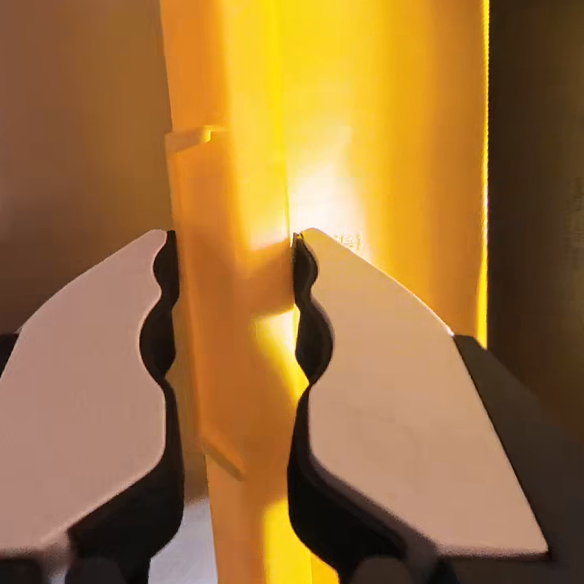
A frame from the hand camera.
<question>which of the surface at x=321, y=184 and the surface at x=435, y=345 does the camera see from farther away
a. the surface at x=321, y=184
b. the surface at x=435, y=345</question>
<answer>a</answer>
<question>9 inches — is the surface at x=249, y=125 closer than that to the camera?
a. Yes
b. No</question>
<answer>a</answer>
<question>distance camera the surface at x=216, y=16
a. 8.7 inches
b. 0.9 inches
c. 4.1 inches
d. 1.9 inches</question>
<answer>c</answer>
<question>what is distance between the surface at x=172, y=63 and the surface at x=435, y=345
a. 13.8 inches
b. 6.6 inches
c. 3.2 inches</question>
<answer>c</answer>
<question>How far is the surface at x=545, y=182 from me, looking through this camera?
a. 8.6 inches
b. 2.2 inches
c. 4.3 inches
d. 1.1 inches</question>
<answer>a</answer>
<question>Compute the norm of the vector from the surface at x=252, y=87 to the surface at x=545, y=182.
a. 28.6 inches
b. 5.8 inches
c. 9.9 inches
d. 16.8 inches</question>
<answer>b</answer>
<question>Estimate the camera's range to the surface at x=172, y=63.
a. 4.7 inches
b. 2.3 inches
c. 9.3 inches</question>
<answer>a</answer>
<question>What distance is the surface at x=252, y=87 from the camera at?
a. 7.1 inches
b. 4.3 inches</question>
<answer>b</answer>
